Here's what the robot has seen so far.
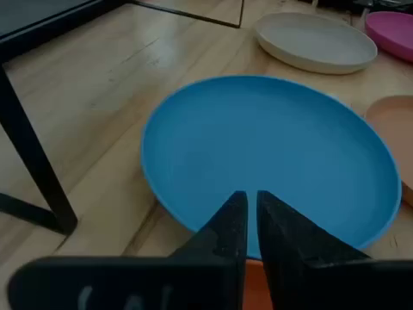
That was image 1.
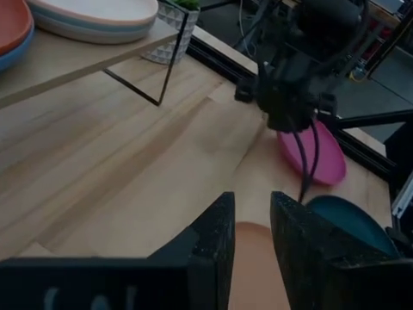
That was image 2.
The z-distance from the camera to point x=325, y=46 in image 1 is 44.5 cm.
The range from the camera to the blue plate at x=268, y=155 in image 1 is 25.0 cm.
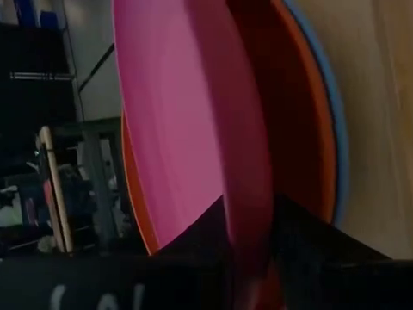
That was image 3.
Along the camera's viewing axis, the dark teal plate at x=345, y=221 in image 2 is 49.1 cm out.
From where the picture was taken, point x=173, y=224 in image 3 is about 20.5 cm away.
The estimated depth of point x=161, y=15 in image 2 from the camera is 55.0 cm.
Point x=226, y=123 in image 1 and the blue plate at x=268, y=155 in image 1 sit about 5.1 cm from each other.
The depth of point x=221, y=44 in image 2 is 82.8 cm.
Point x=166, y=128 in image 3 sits 20.6 cm from the camera.
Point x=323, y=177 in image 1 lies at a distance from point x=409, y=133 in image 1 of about 15.0 cm.
